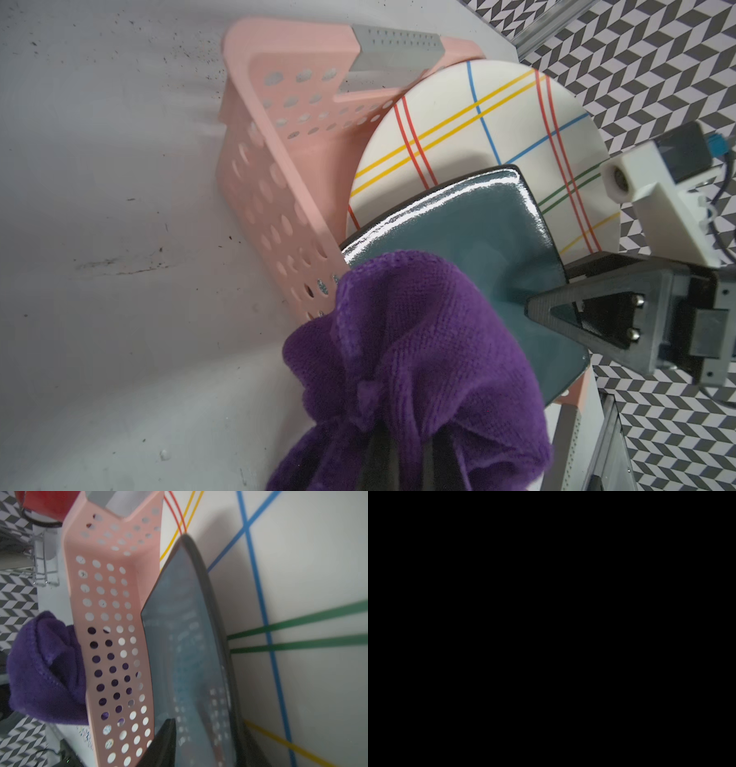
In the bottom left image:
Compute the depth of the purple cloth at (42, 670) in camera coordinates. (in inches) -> 5 in from the camera.
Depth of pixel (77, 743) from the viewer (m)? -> Depth: 0.42 m.
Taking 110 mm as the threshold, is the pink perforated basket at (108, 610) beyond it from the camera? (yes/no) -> Yes.
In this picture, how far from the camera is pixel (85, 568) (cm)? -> Somewhere near 17 cm.
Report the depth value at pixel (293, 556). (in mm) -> It's roughly 65 mm from the lens.
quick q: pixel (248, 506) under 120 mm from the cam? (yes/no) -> Yes.
